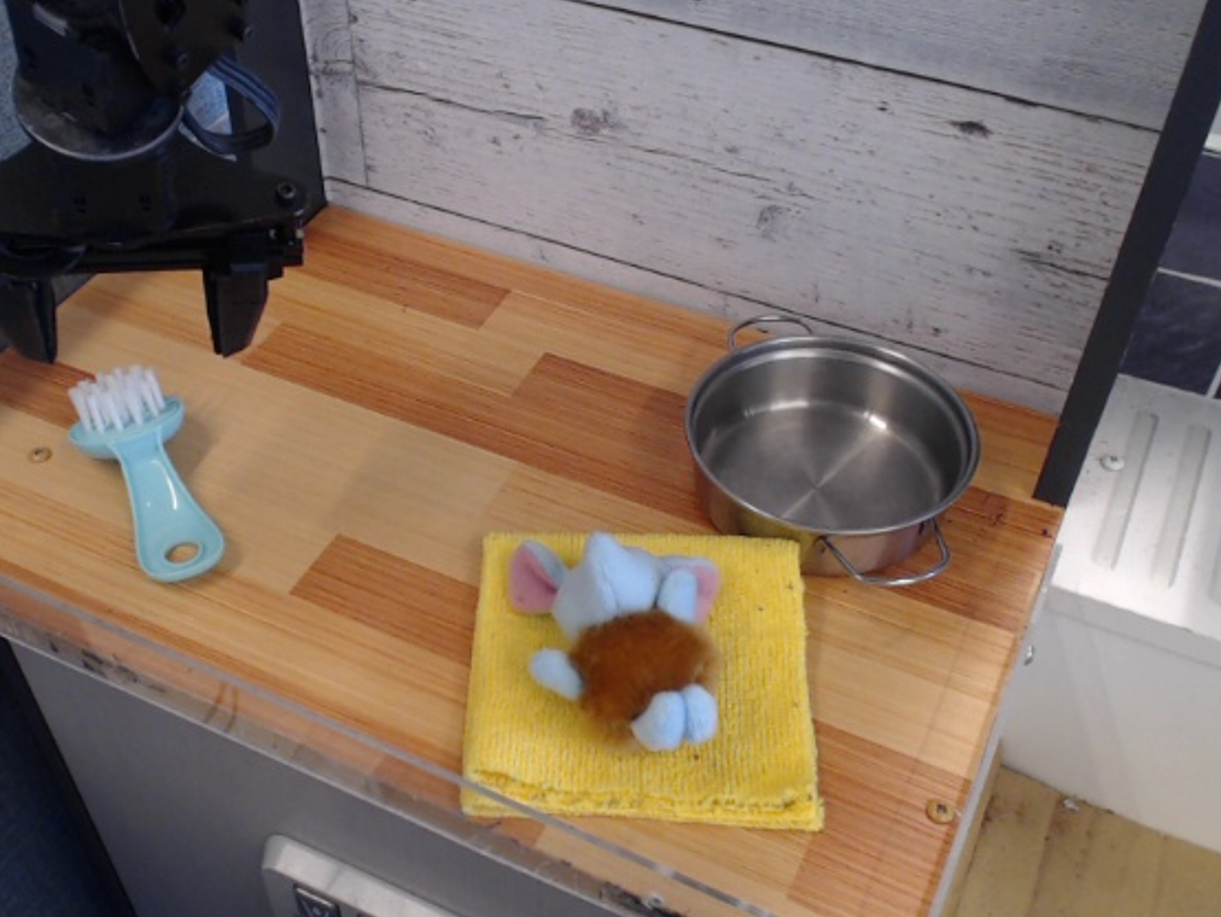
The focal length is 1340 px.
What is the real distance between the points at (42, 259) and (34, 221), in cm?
2.0
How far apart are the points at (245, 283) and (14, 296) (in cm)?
6.3
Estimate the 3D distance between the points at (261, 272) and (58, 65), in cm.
9.2
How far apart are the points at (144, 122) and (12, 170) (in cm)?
6.2
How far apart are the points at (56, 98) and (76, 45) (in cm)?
2.6
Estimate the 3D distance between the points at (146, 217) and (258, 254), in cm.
3.7
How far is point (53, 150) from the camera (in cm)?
32.1
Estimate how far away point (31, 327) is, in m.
0.392
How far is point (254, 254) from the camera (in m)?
0.386
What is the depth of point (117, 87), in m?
0.308
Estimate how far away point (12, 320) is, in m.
0.387
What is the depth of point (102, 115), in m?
0.315
